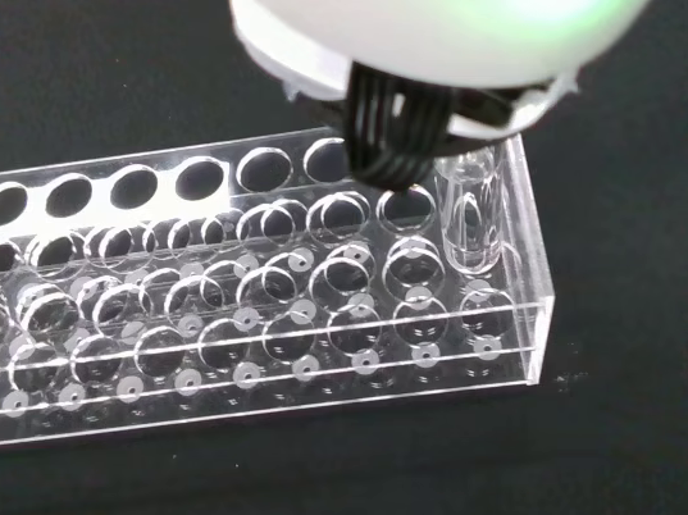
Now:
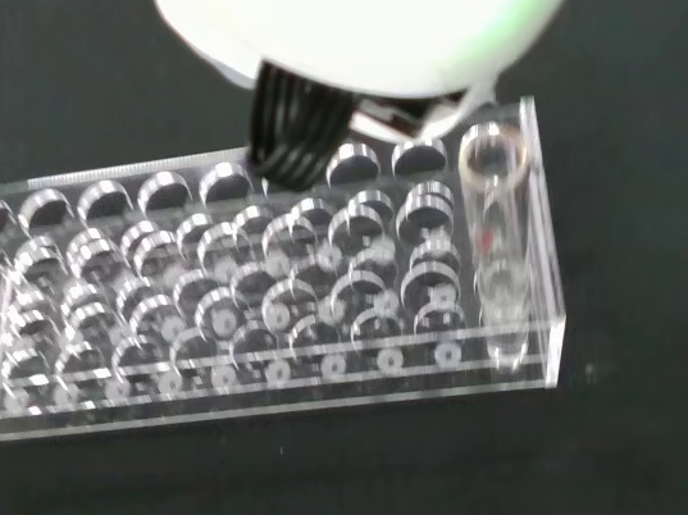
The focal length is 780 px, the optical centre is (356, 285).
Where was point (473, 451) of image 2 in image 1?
[451, 454]
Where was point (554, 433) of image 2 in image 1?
[535, 434]
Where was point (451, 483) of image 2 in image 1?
[429, 488]
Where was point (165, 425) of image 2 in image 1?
[123, 432]
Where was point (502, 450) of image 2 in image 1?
[482, 452]
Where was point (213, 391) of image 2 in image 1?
[176, 393]
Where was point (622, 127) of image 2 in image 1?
[597, 131]
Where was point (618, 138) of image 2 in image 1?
[593, 142]
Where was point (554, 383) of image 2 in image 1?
[535, 381]
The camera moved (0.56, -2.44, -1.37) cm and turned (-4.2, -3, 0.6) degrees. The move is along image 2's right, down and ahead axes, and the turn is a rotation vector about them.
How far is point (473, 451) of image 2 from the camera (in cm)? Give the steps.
In image 1: (451, 454)
Lens distortion: small
Without the rotation = (451, 454) rotated by (4.2, 3, -0.6) degrees = (493, 395)
Parallax in y = 395 - 451 = -56 px
Pixels from centre = 395 - 285 = 110 px
Depth = (focal length × move down - pixels from centre × move ahead) / parallax = (780 × (-2.44) - 110 × (-1.37)) / (-56) = (-1903.2 - (-150.7)) / (-56) = -1752.5 / (-56) = 31.3 cm
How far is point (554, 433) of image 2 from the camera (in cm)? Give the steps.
In image 1: (535, 434)
Lens distortion: small
Without the rotation = (535, 434) rotated by (4.2, 3, -0.6) degrees = (578, 375)
Parallax in y = 375 - 433 = -58 px
Pixels from centre = 375 - 285 = 90 px
Depth = (focal length × move down - pixels from centre × move ahead) / parallax = (780 × (-2.44) - 90 × (-1.37)) / (-58) = (-1903.2 - (-123.3)) / (-58) = -1779.9 / (-58) = 30.7 cm
